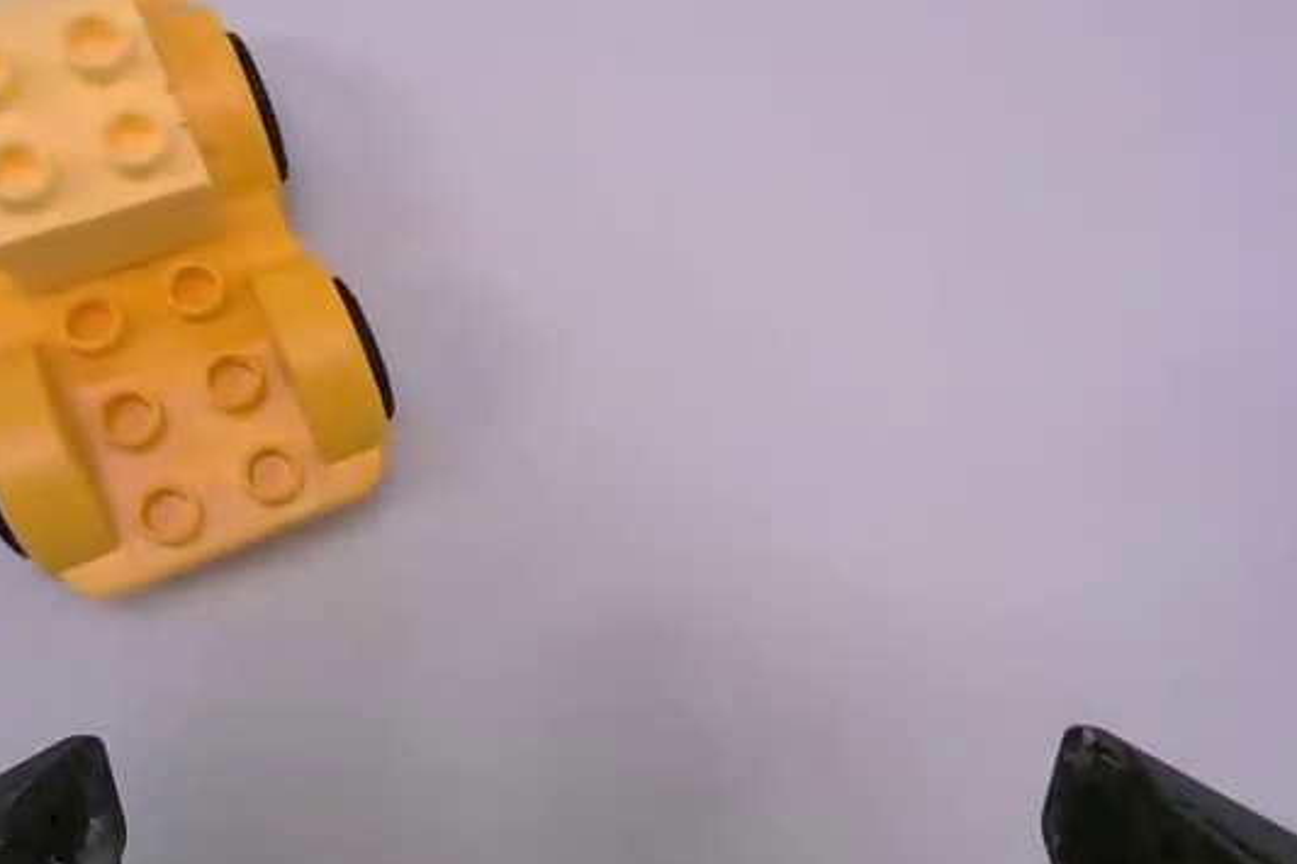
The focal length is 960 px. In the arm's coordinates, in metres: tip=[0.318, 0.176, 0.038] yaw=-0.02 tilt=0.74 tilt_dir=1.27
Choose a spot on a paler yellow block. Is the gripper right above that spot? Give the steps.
Paler yellow block: pixel (62, 125)
Spot straight below the gripper: (478, 744)
Error right in the image ≈ -0.067 m
Error up in the image ≈ 0.088 m
Image right, in the arm's axes = (cos(yaw), sin(yaw)) = (cos(-0.02), sin(-0.02)) = (1.000, -0.020)
Image up, in the arm's axes = (-sin(yaw), cos(yaw)) = (0.020, 1.000)
Move = error right · image right + error up · image up = -0.067 · (1.000, -0.020) + 0.088 · (0.020, 1.000) = (-0.065, 0.089) m
New position = tip + move = (0.318, 0.176) + (-0.065, 0.089) = (0.253, 0.265) m
Distance to move = √((-0.065)² + 0.089²) = 0.110 m
Lined up (within 0.02 m)? 0.110 ≥ 0.02, so no
